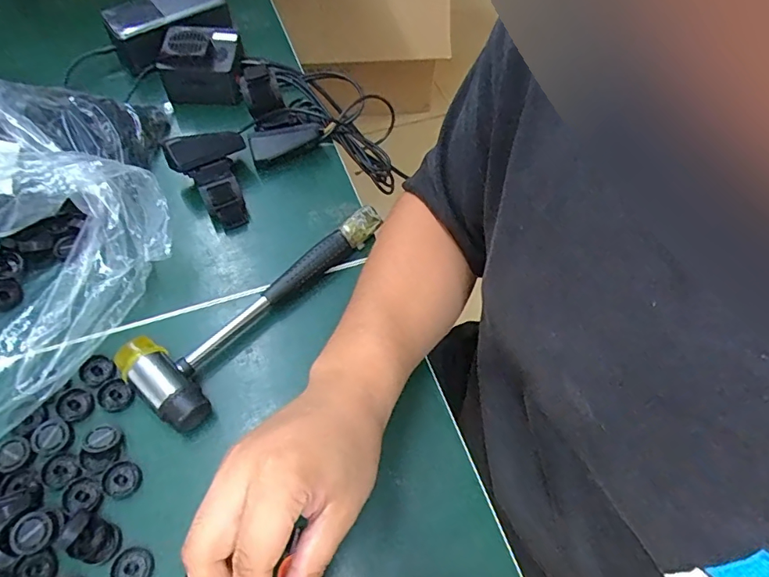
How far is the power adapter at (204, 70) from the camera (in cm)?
54.3
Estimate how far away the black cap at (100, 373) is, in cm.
39.4
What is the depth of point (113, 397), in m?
0.39
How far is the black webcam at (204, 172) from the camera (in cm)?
47.4
